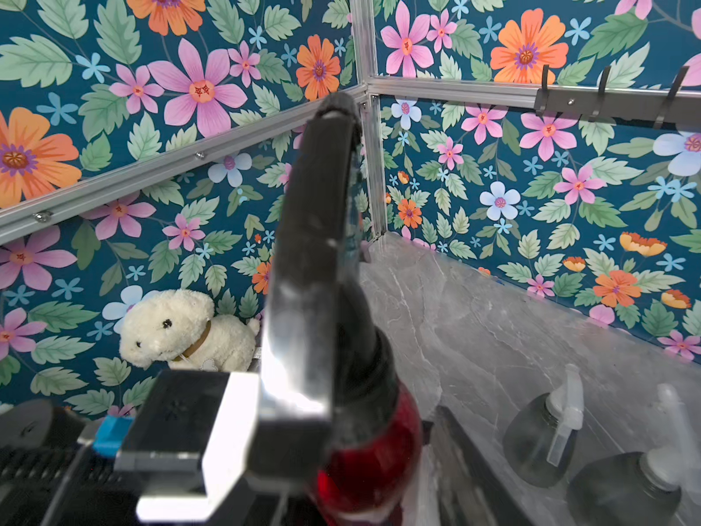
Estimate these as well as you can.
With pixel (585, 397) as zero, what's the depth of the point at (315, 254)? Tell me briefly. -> About -17.8 in.
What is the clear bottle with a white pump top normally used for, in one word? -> Dispensing
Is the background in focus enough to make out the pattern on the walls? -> Yes, the pattern on the walls is clear enough to make out.
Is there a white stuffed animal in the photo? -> Yes, a white stuffed animal is on the left side.
